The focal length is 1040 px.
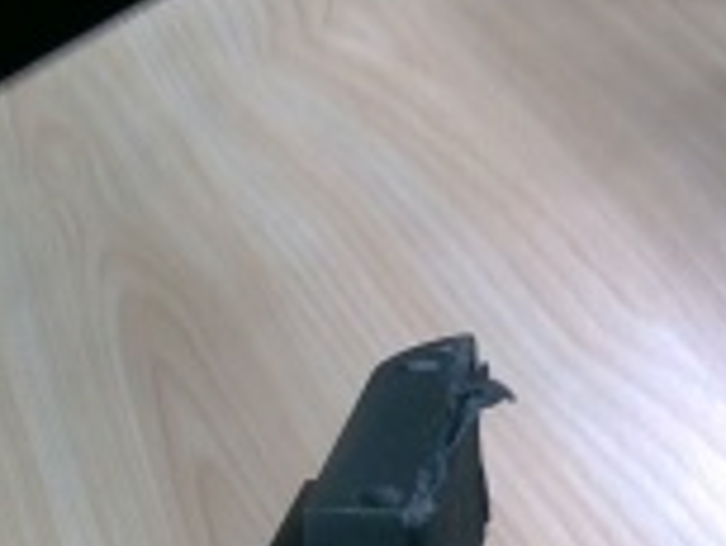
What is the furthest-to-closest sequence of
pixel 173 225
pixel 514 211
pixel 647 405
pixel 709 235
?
1. pixel 173 225
2. pixel 514 211
3. pixel 709 235
4. pixel 647 405

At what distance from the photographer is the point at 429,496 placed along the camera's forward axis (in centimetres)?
7.6

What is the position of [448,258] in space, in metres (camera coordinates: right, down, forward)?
(0.028, -0.004, 0.332)

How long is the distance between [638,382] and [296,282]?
0.414ft

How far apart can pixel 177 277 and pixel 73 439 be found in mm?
65

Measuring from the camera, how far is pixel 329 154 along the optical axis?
0.390 meters

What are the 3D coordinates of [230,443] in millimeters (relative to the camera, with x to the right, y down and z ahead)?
(-38, 51, 317)

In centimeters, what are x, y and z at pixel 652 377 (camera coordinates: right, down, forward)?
(7.9, 2.8, 27.1)

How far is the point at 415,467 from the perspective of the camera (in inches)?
3.10

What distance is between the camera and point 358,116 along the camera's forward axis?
39.7cm

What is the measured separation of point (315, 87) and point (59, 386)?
0.481 ft

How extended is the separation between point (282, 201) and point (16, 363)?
0.105m

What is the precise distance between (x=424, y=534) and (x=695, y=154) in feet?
0.892

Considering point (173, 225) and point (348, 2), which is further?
point (348, 2)

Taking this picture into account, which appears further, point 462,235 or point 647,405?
point 462,235

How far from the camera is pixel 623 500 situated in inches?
9.89

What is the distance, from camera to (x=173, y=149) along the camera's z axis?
428mm

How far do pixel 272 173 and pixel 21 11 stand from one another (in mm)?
246

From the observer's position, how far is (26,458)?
34.8 centimetres

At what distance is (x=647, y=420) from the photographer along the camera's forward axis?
26.3 centimetres

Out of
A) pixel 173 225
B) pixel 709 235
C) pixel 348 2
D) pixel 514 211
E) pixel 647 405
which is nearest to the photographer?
pixel 647 405

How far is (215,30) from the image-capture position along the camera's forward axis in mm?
474
